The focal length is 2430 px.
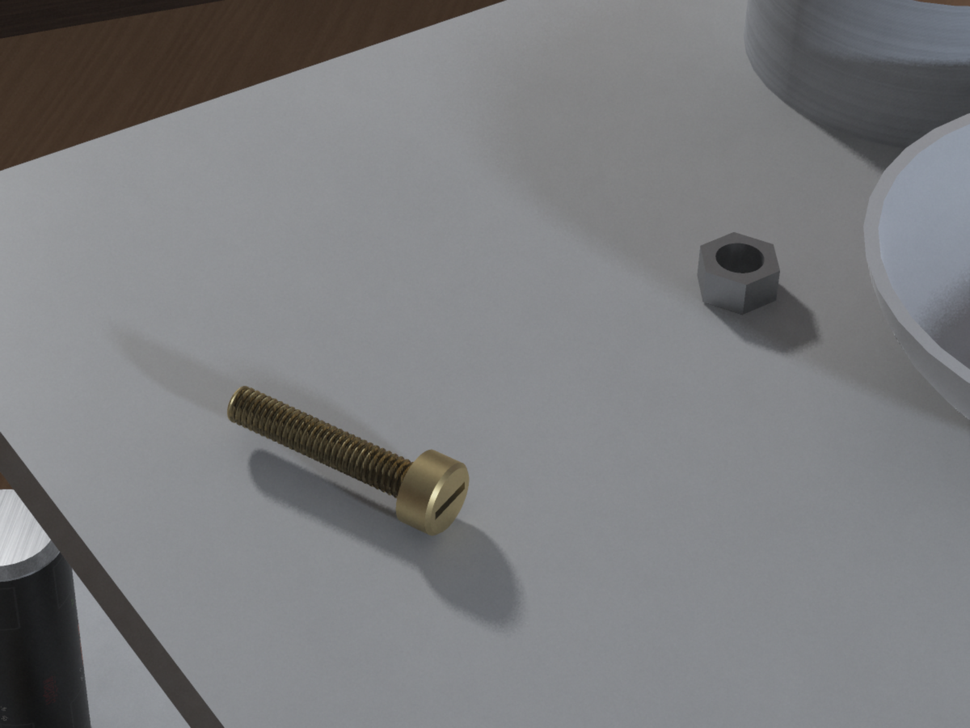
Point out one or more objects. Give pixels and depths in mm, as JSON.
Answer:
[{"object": "nut", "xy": [738, 273], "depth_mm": 532}]

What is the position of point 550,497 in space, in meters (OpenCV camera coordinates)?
(0.013, 0.026, 0.477)

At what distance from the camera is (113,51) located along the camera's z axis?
3.092m

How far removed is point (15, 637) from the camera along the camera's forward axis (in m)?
0.999

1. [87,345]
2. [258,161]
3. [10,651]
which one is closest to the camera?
[87,345]

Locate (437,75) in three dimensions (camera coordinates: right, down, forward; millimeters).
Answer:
(-11, -70, 588)

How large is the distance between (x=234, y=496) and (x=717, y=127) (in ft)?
0.544

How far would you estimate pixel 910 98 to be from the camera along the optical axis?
0.561 meters

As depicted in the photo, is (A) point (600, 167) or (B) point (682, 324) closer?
(B) point (682, 324)

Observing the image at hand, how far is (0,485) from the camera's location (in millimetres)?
2480

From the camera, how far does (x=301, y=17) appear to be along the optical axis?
3164mm

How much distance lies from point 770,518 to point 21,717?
623mm

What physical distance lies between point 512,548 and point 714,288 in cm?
8.7

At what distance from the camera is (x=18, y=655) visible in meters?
1.006

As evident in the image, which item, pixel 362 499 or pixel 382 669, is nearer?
pixel 382 669

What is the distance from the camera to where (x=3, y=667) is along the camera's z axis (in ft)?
3.314

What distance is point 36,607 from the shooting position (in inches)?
39.12

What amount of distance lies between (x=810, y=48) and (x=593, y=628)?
0.587 feet
